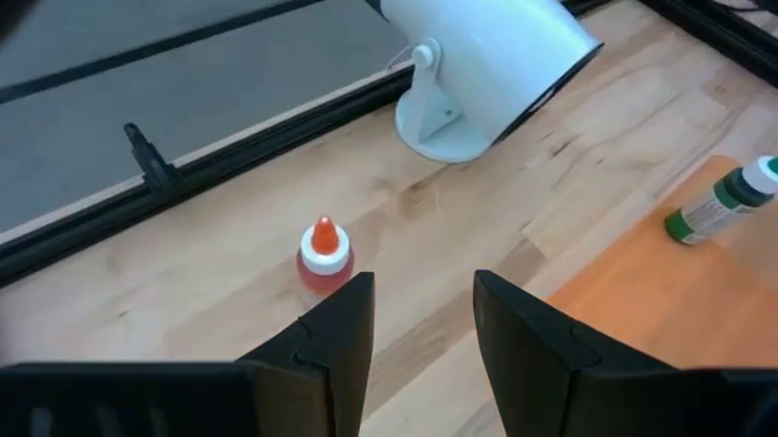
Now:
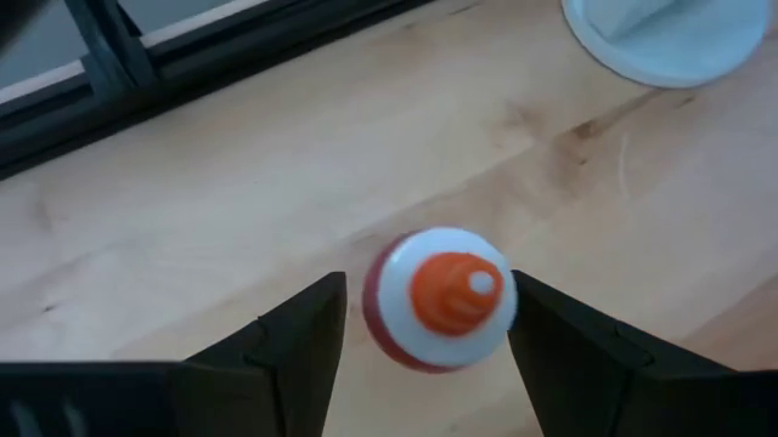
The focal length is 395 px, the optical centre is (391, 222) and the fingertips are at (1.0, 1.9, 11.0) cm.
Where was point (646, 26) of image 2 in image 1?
[437, 133]
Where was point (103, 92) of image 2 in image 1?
[157, 191]
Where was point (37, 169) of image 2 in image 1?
[109, 238]
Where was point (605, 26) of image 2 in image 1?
[415, 136]
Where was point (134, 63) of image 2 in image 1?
[172, 175]
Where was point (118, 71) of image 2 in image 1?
[165, 179]
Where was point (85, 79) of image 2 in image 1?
[146, 185]
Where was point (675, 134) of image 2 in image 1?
[462, 184]
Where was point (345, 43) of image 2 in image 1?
[285, 156]
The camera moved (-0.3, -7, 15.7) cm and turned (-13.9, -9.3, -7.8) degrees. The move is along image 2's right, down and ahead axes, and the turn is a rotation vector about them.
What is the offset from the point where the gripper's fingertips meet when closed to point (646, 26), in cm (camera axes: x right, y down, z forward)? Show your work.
In image 1: (437, 133)
Lens distortion: small
Corrected for the turn = (437, 133) rotated by (13.9, 9.3, 7.8) degrees = (532, 32)
Parallax in x = 532 − 646 = -114 px
Pixels from centre = 532 − 391 = 141 px
Depth = (focal length × move right − pixels from centre × move ahead) ÷ parallax = (395 × (-0.3) − 141 × 15.7) ÷ (-114) = (-118.5 − 2213.7) ÷ (-114) = -2332.2 ÷ (-114) = 20.5 cm
Right of the camera ≈ 13.4 cm
Down from the camera ≈ -10.4 cm
Offset = (right, down, depth) − fingertips = (13.4, -10.4, 20.5) − (1.0, 1.9, 11.0) = (12.4, -12.3, 9.5) cm
Is that point where the fingertips would close? no
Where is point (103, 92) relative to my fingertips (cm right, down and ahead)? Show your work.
In image 1: (157, 191)
Lens distortion: small
Corrected for the turn = (157, 191) rotated by (13.9, 9.3, 7.8) degrees = (239, 70)
Parallax in x = 239 − 103 = 136 px
Pixels from centre = 239 − 391 = -152 px
Depth = (focal length × move right − pixels from centre × move ahead) ÷ parallax = (395 × (-0.3) − (-152) × 15.7) ÷ 136 = (-118.5 − (-2386.4)) ÷ 136 = 2267.9 ÷ 136 = 16.7 cm
Right of the camera ≈ -12.3 cm
Down from the camera ≈ -5.6 cm
Offset = (right, down, depth) − fingertips = (-12.3, -5.6, 16.7) − (1.0, 1.9, 11.0) = (-13.3, -7.5, 5.7) cm
Is that point where the fingertips would close? no
